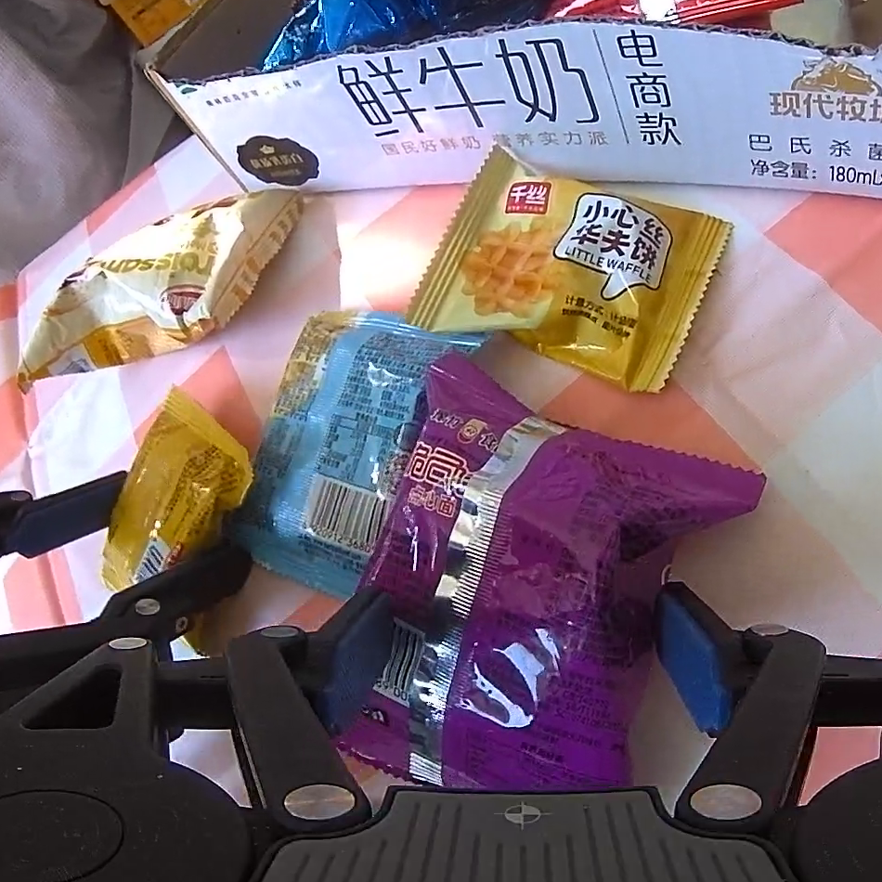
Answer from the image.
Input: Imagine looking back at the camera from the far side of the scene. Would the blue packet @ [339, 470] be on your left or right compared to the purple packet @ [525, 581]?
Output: Right.
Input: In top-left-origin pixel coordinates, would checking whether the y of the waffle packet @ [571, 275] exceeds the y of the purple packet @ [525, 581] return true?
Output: No.
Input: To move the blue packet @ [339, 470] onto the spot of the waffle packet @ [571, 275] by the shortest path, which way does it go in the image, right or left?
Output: Right.
